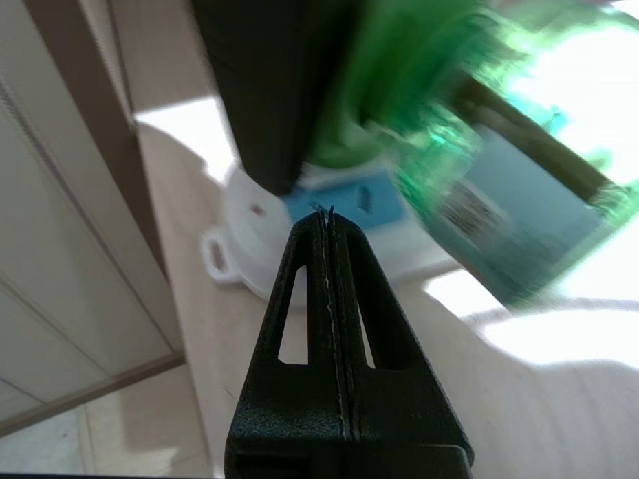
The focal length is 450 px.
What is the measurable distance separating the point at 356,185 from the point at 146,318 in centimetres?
63.5

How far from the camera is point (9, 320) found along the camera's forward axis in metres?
0.554

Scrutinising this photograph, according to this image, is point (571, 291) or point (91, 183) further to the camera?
point (91, 183)

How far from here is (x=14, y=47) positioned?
1.065 ft

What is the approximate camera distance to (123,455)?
77.6 cm

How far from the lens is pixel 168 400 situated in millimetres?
835

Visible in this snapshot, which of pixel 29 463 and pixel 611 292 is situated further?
pixel 29 463

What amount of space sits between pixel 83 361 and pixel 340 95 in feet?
2.501

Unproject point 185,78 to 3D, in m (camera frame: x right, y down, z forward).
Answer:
(-0.073, -0.088, 0.243)

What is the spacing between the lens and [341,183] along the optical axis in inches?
5.64

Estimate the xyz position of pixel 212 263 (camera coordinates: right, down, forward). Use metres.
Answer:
(-0.042, 0.009, 0.174)

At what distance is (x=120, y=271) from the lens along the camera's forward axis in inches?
22.74

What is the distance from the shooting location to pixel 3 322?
0.553 metres

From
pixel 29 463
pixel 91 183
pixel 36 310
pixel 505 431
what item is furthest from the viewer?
pixel 29 463

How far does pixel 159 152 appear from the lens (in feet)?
0.701

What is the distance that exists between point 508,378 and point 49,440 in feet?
2.931

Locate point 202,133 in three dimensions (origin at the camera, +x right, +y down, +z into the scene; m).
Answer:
(-0.059, -0.053, 0.223)

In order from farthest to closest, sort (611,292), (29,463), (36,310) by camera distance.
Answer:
(29,463) → (36,310) → (611,292)

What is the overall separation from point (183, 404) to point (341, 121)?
847 mm

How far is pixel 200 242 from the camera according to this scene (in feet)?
0.611

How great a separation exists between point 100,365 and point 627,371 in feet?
2.557

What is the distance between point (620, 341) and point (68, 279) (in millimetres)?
571

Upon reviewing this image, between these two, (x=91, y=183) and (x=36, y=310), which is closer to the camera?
(x=91, y=183)
